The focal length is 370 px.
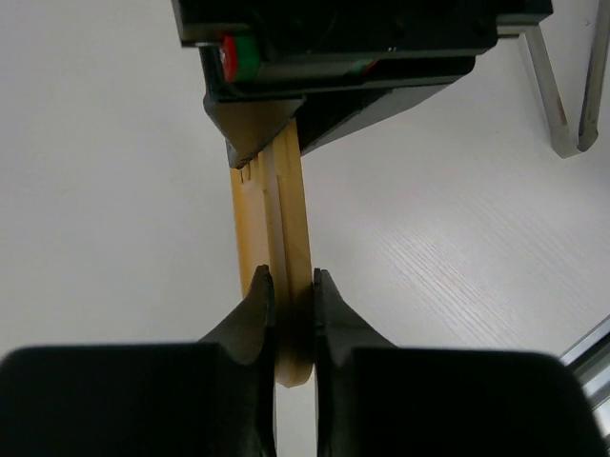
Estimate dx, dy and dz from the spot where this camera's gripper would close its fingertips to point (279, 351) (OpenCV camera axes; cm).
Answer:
(-0.7, 2.0, -2.7)

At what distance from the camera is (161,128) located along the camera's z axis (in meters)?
0.368

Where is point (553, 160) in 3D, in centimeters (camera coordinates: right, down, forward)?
(20.8, -6.0, 31.0)

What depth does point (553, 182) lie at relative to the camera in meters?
0.309

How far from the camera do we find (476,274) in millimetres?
315

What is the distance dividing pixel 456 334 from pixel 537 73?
0.234 m

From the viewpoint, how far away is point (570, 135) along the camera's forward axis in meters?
0.307

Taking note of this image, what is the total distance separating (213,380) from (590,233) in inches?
14.07

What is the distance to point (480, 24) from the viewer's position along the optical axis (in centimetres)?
7.3

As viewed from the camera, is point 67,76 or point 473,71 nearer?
point 473,71

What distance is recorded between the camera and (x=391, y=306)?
0.325 meters

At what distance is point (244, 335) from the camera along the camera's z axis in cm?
8.3

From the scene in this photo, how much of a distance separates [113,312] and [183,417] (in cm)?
37.9

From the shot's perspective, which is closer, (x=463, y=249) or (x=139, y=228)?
(x=463, y=249)

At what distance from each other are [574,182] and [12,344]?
0.557m

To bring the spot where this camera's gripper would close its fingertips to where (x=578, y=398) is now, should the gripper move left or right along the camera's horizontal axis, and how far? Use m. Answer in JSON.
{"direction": "right", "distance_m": 0.025}

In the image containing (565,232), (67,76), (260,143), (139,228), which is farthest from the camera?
(67,76)

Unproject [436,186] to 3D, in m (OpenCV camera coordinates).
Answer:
(0.113, -0.040, 0.324)

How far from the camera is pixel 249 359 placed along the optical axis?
0.064m

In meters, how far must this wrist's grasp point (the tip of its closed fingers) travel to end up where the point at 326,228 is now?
0.190

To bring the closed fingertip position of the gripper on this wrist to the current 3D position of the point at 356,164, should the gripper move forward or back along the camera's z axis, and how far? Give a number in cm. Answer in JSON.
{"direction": "forward", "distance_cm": 18.7}

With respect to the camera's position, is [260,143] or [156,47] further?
[156,47]

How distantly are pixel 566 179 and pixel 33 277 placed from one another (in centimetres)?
51.5

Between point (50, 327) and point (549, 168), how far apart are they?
1.622ft

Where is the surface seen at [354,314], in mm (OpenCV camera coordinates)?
(13, 22, 98)

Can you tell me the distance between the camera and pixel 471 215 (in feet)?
1.044

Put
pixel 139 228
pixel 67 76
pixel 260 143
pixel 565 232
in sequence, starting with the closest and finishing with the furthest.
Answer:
pixel 260 143
pixel 565 232
pixel 139 228
pixel 67 76
